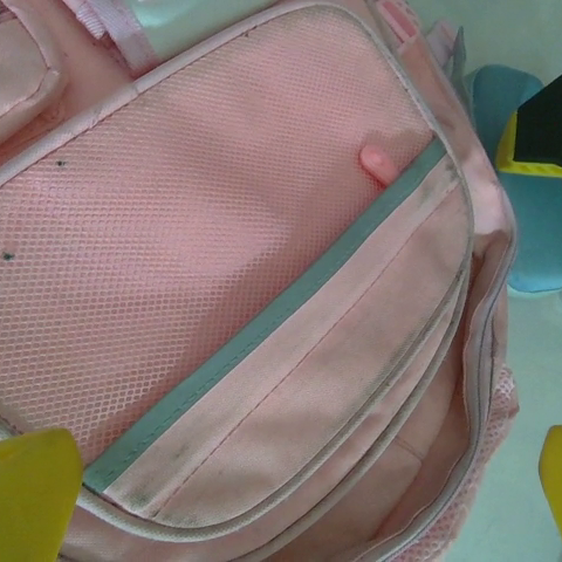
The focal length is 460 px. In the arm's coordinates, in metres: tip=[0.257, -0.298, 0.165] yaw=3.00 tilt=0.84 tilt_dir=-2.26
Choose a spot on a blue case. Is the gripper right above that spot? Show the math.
Blue case: at (526, 211)
Where the gripper would land: (201, 429)
Error right in the image: about 0.235 m
Error up in the image: about 0.132 m
Image right, in the arm's axes = (cos(yaw), sin(yaw)) = (cos(3.00), sin(3.00)) = (-0.990, 0.141)
Image up, in the arm's axes = (-sin(yaw), cos(yaw)) = (-0.141, -0.990)
Move = error right * image right + error up * image up = 0.235 * (-0.990, 0.141) + 0.132 * (-0.141, -0.990) = (-0.251, -0.098) m
New position = tip + move = (0.257, -0.298) + (-0.251, -0.098) = (0.006, -0.396) m
Length of the move = sqrt((-0.251)^2 + (-0.098)^2) = 0.269 m
Lined up (within 0.02 m)? 0.269 >= 0.02, so no
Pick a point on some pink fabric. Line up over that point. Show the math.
Pink fabric: at (197, 224)
Where the gripper would land: (201, 429)
Error right in the image: about -0.006 m
Error up in the image: about 0.070 m
Image right, in the arm's axes = (cos(yaw), sin(yaw)) = (cos(3.00), sin(3.00)) = (-0.990, 0.141)
Image up, in the arm's axes = (-sin(yaw), cos(yaw)) = (-0.141, -0.990)
Move = error right * image right + error up * image up = -0.006 * (-0.990, 0.141) + 0.070 * (-0.141, -0.990) = (-0.004, -0.070) m
New position = tip + move = (0.257, -0.298) + (-0.004, -0.070) = (0.253, -0.368) m
Length of the move = sqrt((-0.004)^2 + (-0.070)^2) = 0.070 m
Already lined up (within 0.02 m)? 0.070 >= 0.02, so no
